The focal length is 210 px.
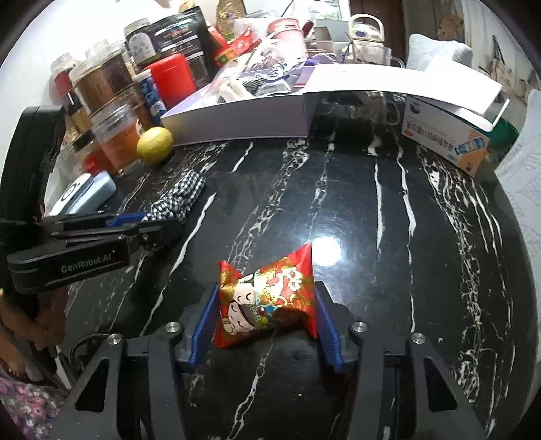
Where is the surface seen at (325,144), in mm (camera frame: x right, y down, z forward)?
(69, -102, 222)

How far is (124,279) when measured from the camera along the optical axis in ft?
0.529

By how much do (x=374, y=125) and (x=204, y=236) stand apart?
0.262 metres

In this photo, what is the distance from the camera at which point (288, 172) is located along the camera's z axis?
0.202m

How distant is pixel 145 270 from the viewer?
0.163 m

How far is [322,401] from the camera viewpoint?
0.085m

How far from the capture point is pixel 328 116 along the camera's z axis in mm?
268

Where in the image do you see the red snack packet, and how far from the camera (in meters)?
[267,298], 0.097 meters

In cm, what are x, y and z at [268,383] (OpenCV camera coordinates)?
(0.1, 8.9, 9.7)

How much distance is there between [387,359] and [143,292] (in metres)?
0.177

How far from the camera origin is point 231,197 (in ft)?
0.641

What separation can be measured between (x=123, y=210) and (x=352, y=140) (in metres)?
0.306

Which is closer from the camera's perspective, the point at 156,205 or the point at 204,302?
the point at 204,302

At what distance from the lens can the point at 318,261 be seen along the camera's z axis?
0.459 ft

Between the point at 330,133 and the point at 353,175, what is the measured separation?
8.9 centimetres

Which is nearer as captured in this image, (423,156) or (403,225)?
(403,225)

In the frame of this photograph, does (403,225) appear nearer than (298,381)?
No

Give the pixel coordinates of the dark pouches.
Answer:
(179, 37)

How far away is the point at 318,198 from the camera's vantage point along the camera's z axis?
173mm
